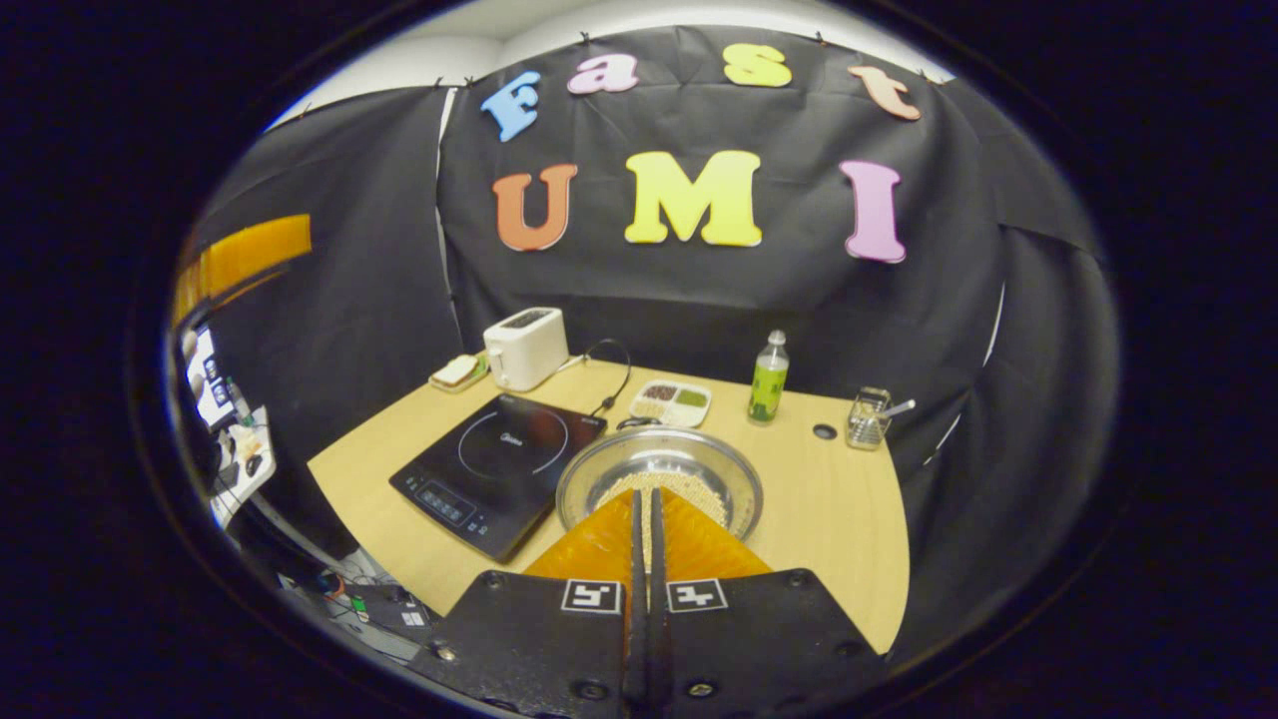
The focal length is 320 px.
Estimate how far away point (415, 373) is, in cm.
90.6
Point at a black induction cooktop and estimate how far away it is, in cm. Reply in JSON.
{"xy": [481, 480], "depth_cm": 41.5}
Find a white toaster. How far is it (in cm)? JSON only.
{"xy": [525, 341], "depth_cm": 70.8}
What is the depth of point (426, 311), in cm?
92.1
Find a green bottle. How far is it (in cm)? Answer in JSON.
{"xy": [774, 360], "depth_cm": 55.3}
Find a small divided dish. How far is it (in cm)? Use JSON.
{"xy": [672, 400], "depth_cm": 69.3}
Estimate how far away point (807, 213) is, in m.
0.629
